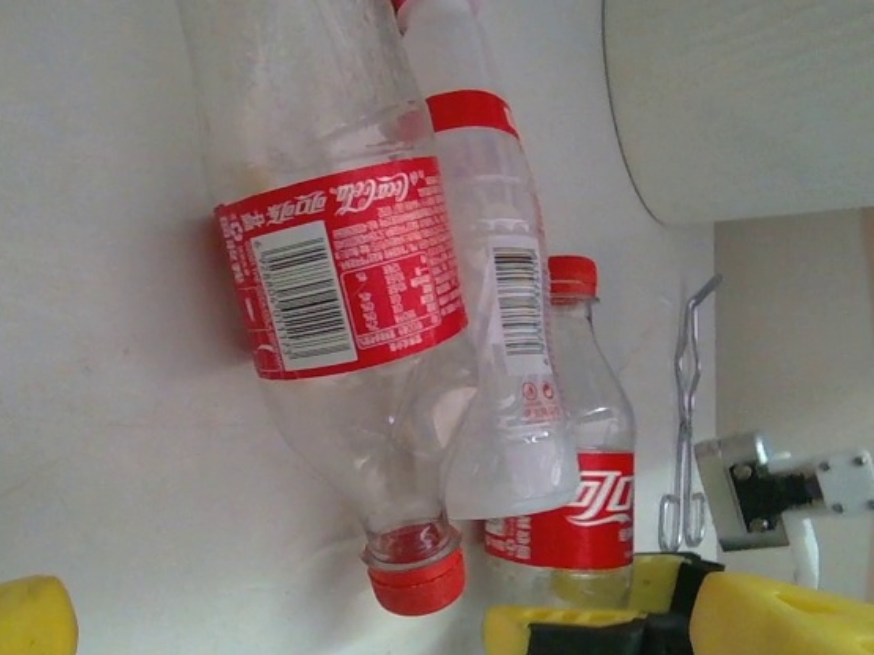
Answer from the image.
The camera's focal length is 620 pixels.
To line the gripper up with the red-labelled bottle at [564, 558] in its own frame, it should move 7.2 cm to the right and 9.2 cm down.
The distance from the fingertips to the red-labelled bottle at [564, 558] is 16.3 cm.
